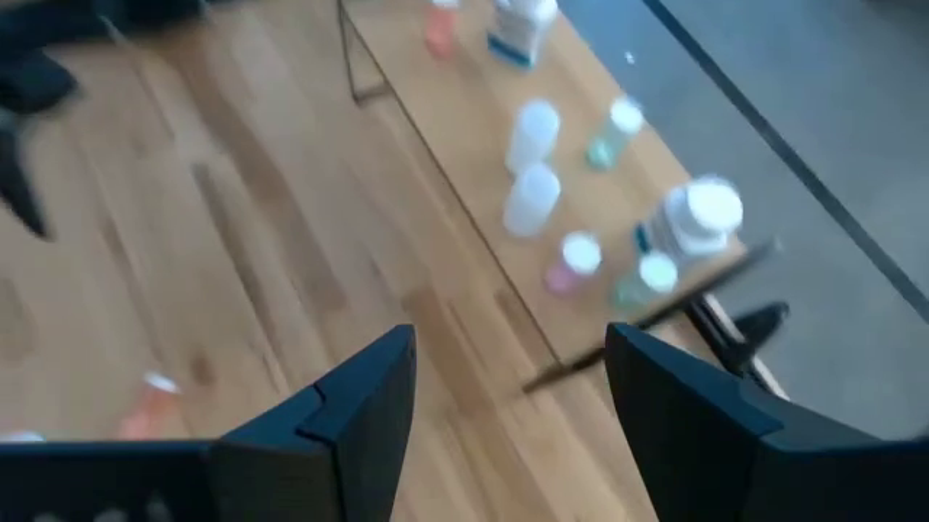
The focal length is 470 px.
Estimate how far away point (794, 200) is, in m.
1.654
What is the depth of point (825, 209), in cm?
165.6
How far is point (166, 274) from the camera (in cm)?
47.6
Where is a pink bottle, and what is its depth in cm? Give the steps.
Pixel: (575, 267)
Opposite edges: (560, 257), (592, 274)
Span in the image = sqrt((592 - 560)^2 + (274 - 257)^2) = 36 px
Physical span: about 2.4 cm
Depth = focal length * physical span / span in the image = 470 * 2.4 / 36 = 31.3 cm
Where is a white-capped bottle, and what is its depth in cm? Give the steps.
Pixel: (533, 195)
Opposite edges: (511, 192), (551, 209)
Span in the image = sqrt((551 - 511)^2 + (209 - 192)^2) = 43 px
Physical span: about 3.0 cm
Depth = focal length * physical span / span in the image = 470 * 3.0 / 43 = 32.8 cm
